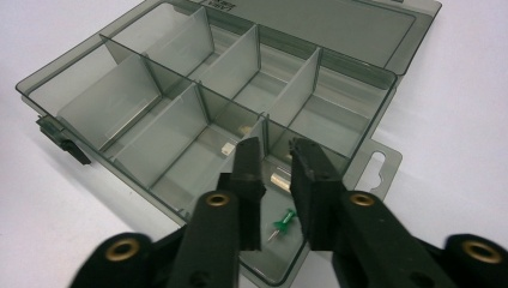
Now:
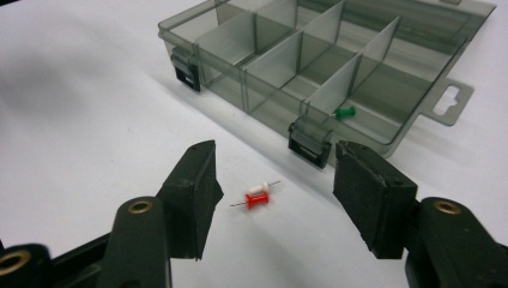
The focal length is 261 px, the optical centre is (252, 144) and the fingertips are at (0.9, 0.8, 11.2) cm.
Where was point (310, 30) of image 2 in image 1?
[211, 77]
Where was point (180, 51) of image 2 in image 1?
[44, 125]
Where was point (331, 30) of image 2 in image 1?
[243, 69]
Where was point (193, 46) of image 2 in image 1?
[57, 120]
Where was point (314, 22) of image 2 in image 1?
[218, 61]
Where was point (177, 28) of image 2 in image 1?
[45, 86]
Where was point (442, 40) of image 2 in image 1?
[372, 75]
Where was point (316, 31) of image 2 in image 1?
[219, 78]
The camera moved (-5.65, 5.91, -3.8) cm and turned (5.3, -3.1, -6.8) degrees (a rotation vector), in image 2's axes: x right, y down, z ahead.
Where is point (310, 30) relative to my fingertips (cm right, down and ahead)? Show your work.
In image 1: (211, 77)
Lens distortion: small
With the camera's turn undone = (211, 77) rotated by (-5.3, 3.1, 6.8) degrees = (233, 99)
Parallax in x = 233 − 310 = -77 px
Pixels from centre = 233 − 252 = -19 px
Depth = (focal length × move right − pixels from centre × move ahead) ÷ parallax = (261 × (-5.65) − (-19) × (-3.8)) ÷ (-77) = (-1474.65 − 72.2) ÷ (-77) = -1546.85 ÷ (-77) = 20.1 cm
Right of the camera = (x − centre x) × depth ÷ focal length = (310 − 252) × 20.1 ÷ 261 = 4.5 cm
Down from the camera = (y − centre y) × depth ÷ focal length = (30 − 144) × 20.1 ÷ 261 = -8.8 cm
Offset = (right, down, depth) − fingertips = (4.5, -8.8, 20.1) − (0.9, 0.8, 11.2) = (3.6, -9.6, 8.9) cm
If I closed now, would that point be between the fingertips? no
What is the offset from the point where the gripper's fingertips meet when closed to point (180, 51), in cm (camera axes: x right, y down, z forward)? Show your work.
In image 1: (44, 125)
Lens distortion: small
With the camera's turn undone = (44, 125) rotated by (-5.3, 3.1, 6.8) degrees = (69, 127)
Parallax in x = 69 − 180 = -111 px
Pixels from centre = 69 − 252 = -183 px
Depth = (focal length × move right − pixels from centre × move ahead) ÷ parallax = (261 × (-5.65) − (-183) × (-3.8)) ÷ (-111) = (-1474.65 − 695.4) ÷ (-111) = -2170.05 ÷ (-111) = 19.6 cm
Right of the camera = (x − centre x) × depth ÷ focal length = (180 − 252) × 19.6 ÷ 261 = -5.4 cm
Down from the camera = (y − centre y) × depth ÷ focal length = (51 − 144) × 19.6 ÷ 261 = -7.0 cm
Offset = (right, down, depth) − fingertips = (-5.4, -7.0, 19.6) − (0.9, 0.8, 11.2) = (-6.3, -7.8, 8.4) cm
If I closed now, would that point be between the fingertips? no
